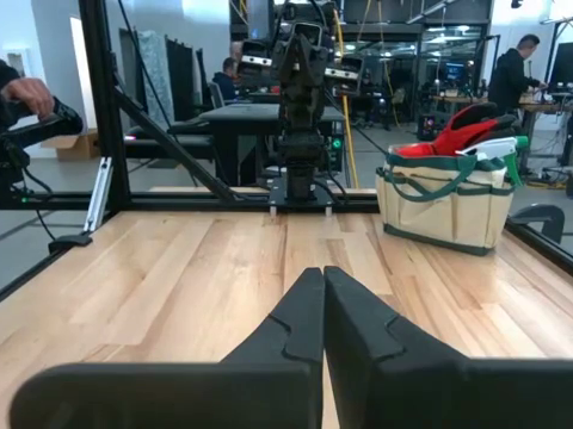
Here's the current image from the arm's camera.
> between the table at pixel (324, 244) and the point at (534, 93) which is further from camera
The point at (534, 93)
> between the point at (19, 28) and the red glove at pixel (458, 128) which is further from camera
The point at (19, 28)
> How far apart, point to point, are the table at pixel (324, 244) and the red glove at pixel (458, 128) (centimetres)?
About 27.8 cm
